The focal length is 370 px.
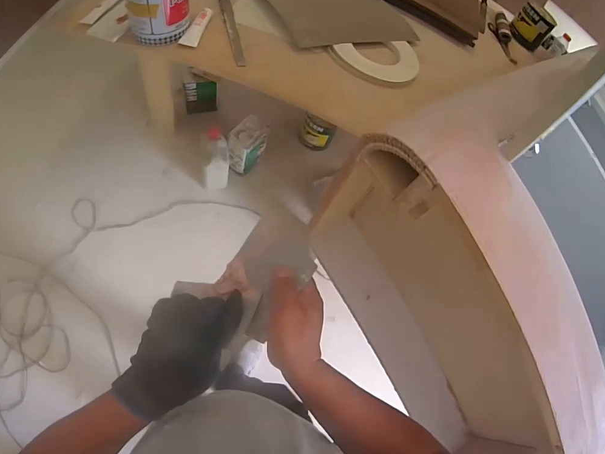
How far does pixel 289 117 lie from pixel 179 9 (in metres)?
0.863

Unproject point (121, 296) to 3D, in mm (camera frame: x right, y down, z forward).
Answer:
(-695, 262, 1298)

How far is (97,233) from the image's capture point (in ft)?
4.418

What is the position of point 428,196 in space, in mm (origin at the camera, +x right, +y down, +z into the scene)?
(135, -35, 381)

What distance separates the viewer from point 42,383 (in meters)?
1.078

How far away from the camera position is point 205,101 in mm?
1543

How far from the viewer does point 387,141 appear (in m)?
0.395

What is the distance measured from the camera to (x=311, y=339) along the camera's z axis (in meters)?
0.395

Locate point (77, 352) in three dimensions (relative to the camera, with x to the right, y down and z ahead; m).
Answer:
(-0.849, 0.468, 1.168)

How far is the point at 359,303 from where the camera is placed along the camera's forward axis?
0.699 m

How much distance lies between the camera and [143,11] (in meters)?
0.721

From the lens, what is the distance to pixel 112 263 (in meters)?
1.326

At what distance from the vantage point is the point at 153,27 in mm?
768
